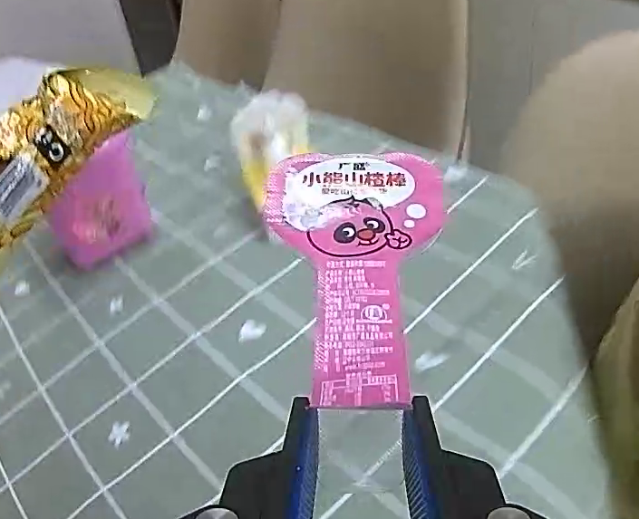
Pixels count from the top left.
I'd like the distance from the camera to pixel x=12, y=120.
Roughly 6.6 in.
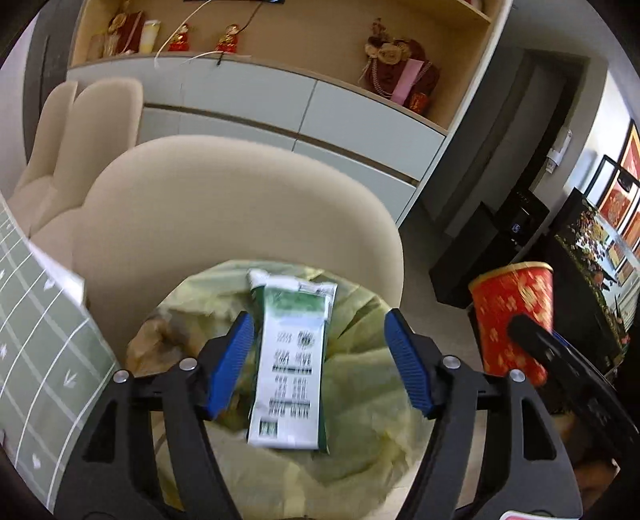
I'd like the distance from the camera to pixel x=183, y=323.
Roughly 5.8 in.
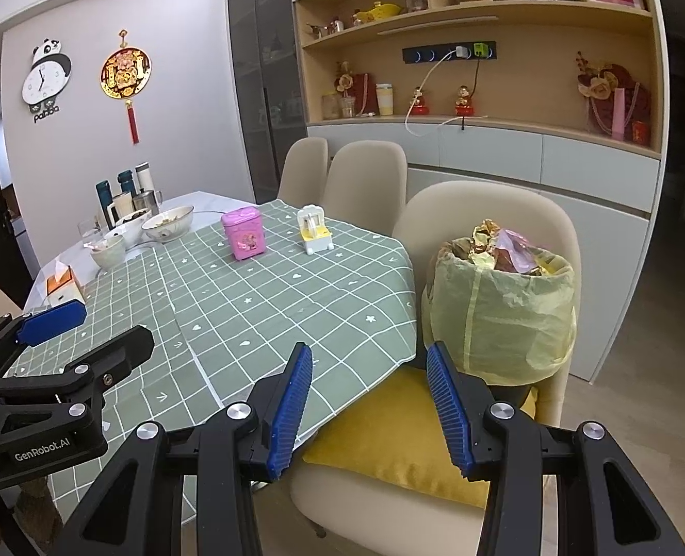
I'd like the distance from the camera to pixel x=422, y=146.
Roughly 46.5 in.
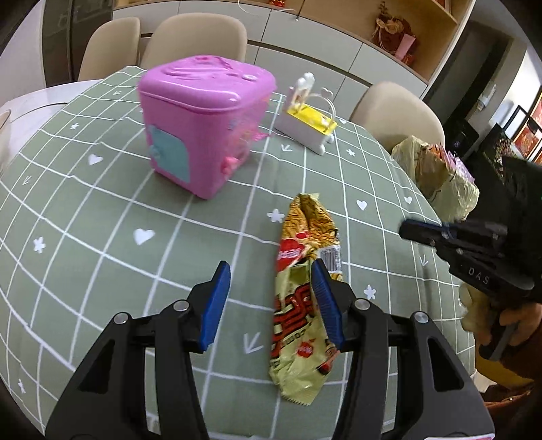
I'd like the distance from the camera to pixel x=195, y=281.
Roughly 4.9 in.
